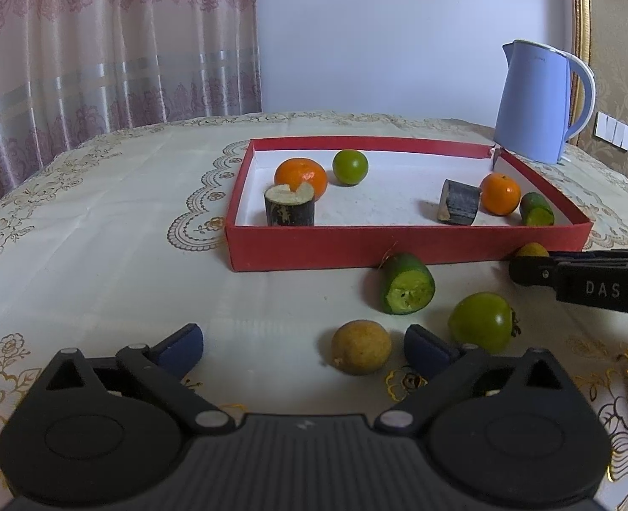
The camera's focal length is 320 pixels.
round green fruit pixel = [350, 166]
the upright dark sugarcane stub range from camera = 197 mm.
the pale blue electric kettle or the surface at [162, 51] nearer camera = The pale blue electric kettle.
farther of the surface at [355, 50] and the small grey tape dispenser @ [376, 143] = Small grey tape dispenser not found.
